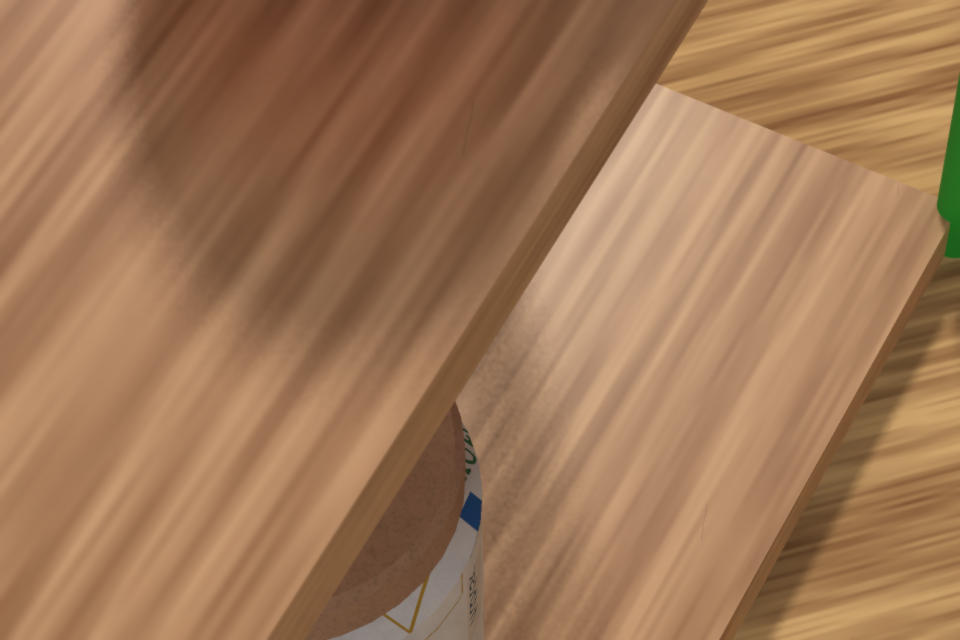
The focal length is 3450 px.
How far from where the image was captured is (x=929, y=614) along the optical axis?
0.87 meters

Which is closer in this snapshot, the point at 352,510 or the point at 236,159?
the point at 352,510

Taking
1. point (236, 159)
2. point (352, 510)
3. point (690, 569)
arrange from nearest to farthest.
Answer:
point (352, 510)
point (236, 159)
point (690, 569)

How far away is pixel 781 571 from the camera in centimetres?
87.6

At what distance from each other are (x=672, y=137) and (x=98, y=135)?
1.296 ft

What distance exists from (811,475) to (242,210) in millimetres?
354

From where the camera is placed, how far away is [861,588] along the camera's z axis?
0.87 meters

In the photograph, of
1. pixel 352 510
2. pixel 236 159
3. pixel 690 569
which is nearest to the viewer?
pixel 352 510

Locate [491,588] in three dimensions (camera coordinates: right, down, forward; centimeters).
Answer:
(0.3, 6.7, 85.6)

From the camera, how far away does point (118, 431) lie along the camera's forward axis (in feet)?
1.72

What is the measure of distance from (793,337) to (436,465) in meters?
0.21

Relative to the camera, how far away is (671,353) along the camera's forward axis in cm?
89.5

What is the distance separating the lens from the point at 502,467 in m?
0.88

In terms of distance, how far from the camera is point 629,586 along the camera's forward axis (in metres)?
0.86

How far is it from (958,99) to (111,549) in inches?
16.42

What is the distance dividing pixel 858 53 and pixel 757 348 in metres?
0.12

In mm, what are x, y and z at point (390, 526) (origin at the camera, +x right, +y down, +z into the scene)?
(-18, 42, 696)

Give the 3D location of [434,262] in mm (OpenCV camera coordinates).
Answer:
(-7, -9, 542)

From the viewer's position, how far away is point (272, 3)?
22.54 inches

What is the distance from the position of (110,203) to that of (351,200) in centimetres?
3.8

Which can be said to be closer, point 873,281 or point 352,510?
point 352,510

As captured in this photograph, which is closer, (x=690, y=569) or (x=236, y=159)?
(x=236, y=159)

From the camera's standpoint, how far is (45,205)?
549 mm
